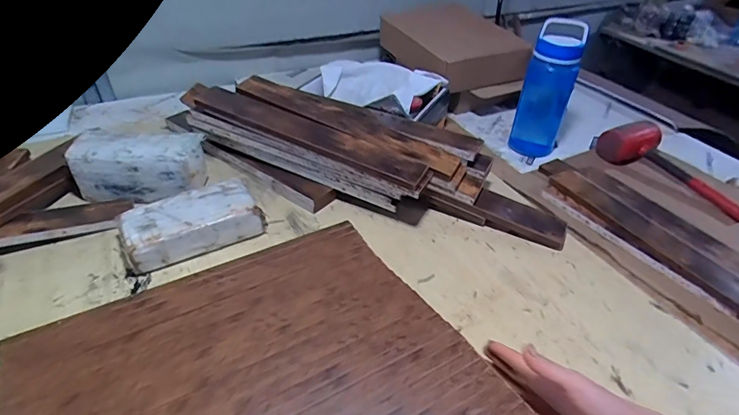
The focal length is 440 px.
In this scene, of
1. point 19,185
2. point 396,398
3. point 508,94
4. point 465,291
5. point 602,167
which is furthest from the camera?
point 508,94

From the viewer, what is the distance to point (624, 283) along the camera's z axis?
2.324 ft

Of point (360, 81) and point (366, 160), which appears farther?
point (360, 81)

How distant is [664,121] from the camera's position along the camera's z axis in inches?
48.09

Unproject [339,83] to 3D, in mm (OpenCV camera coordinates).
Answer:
(-74, -304, 1080)

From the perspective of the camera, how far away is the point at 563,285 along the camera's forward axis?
700 mm

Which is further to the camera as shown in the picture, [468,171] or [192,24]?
[192,24]

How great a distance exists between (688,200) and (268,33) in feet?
4.04

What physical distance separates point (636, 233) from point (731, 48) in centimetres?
150.3

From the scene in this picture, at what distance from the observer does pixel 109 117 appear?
112.3 cm

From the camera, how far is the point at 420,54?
118.9cm

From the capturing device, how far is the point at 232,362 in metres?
0.51

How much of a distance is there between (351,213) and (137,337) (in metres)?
0.41

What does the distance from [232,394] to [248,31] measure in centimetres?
119.6

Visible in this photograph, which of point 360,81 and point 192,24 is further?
point 192,24

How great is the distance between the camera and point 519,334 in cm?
62.0

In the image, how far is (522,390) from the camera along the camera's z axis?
20.50 inches

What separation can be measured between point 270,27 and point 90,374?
47.14 inches

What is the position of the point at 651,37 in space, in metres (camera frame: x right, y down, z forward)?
(1.209, -0.732, 1.893)

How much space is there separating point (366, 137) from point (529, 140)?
496 millimetres

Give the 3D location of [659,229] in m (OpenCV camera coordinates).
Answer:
(0.518, 0.040, 0.788)

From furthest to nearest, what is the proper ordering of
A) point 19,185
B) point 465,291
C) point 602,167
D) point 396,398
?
1. point 602,167
2. point 19,185
3. point 465,291
4. point 396,398

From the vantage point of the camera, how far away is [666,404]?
1.833 ft
